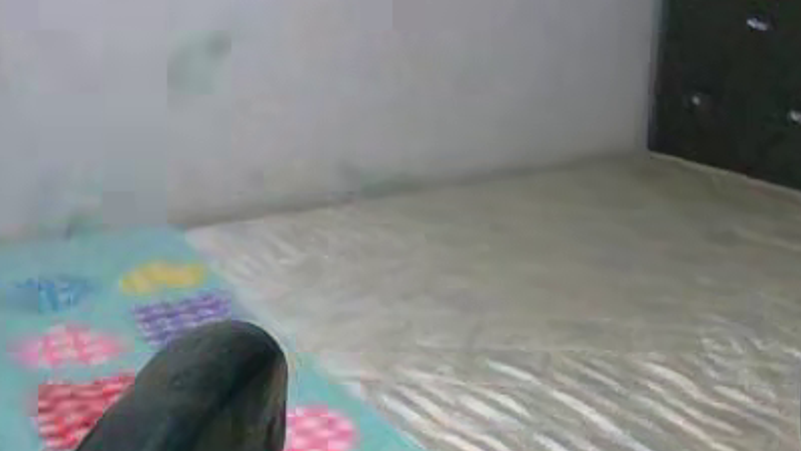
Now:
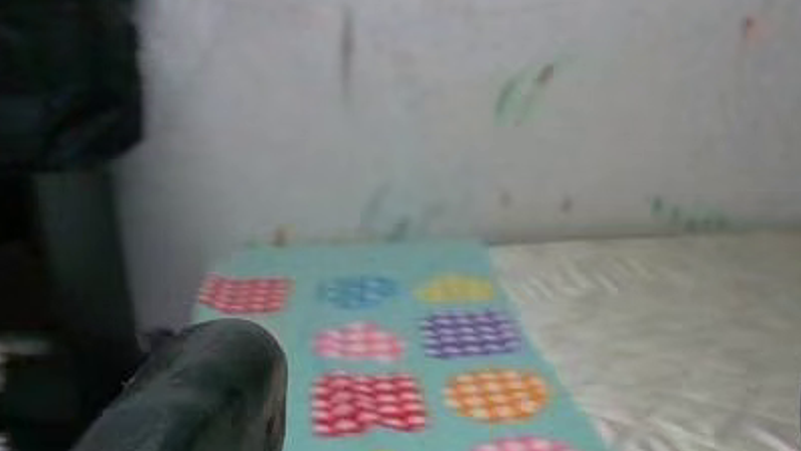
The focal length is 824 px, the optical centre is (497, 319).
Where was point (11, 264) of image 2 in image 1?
out of view
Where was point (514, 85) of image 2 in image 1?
[183, 58]
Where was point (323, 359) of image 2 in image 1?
[30, 371]
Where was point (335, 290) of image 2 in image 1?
[17, 297]
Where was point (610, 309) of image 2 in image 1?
[326, 275]
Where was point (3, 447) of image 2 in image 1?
out of view
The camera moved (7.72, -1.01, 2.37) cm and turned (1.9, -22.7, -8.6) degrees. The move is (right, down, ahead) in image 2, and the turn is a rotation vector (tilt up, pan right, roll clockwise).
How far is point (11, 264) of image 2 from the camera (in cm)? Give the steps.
Same point in image 1: out of view, so can't triangulate
Depth by eye ≈ 93.0 cm
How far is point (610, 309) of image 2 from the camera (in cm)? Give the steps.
Same point in image 1: (326, 275)
Lens distortion: small
Corrected for the turn = (326, 275) rotated by (-1.9, 22.7, 8.6) degrees = (662, 302)
Shift in x = 662 - 610 = 52 px
Pixels from centre = 662 - 497 = 165 px
Depth = (focal length * move right - pixels from centre * move ahead) / shift = (824 * 7.72 - 165 * 2.37) / 52 = (6361.28 - 391.05) / 52 = 5970.23 / 52 = 114.8 cm
